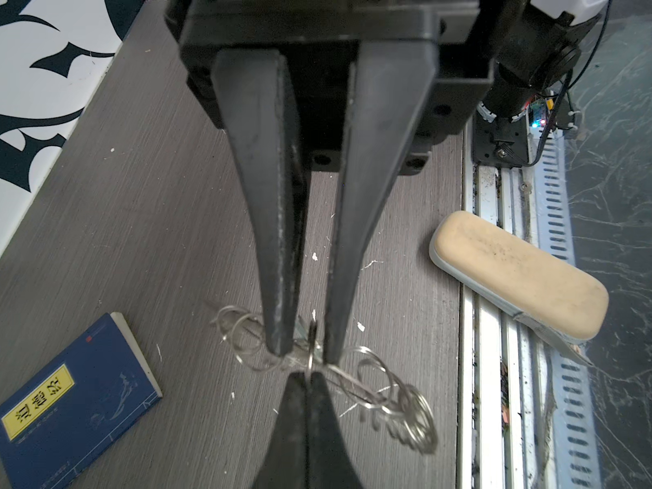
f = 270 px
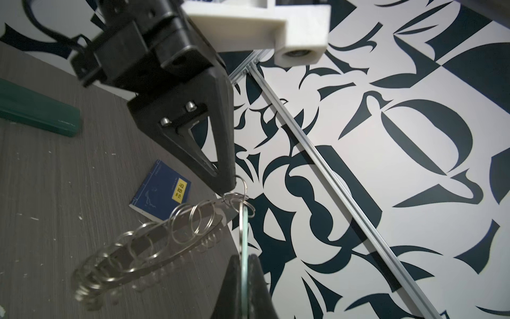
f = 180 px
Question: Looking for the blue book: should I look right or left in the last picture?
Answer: left

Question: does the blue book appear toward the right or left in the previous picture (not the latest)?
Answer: left

